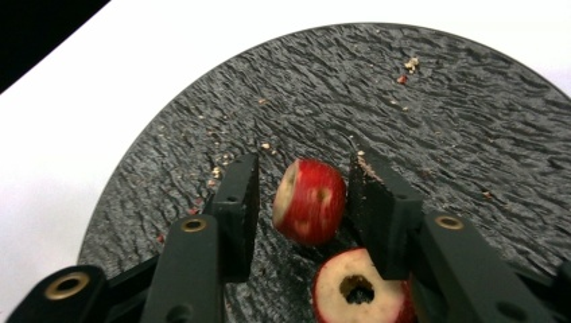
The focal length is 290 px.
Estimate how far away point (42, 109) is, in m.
0.295
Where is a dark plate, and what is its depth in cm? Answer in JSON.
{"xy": [469, 127], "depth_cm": 11.1}
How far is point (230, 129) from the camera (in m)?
0.162
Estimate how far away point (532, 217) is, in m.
0.089
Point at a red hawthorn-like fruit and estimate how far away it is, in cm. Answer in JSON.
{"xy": [311, 190], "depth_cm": 9.0}
